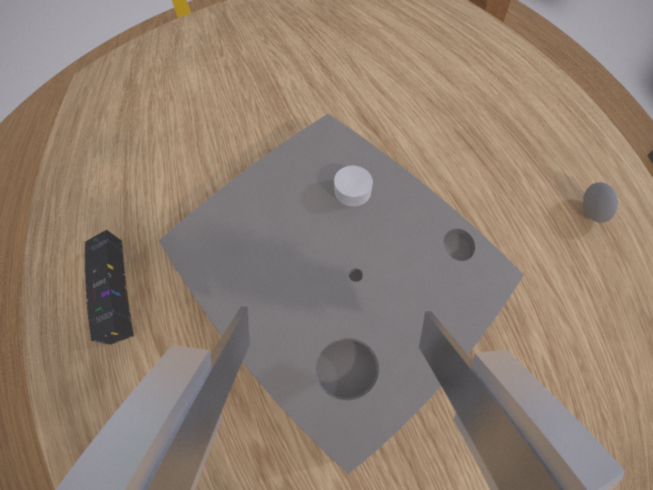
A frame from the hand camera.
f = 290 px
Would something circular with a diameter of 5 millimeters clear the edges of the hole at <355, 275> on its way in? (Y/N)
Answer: Y.
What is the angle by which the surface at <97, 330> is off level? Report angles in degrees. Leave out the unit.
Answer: 1
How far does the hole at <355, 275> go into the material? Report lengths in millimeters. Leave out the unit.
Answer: 6
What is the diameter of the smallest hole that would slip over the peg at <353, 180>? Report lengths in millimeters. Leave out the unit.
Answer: 26
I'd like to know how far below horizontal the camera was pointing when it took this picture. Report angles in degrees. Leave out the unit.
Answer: 67
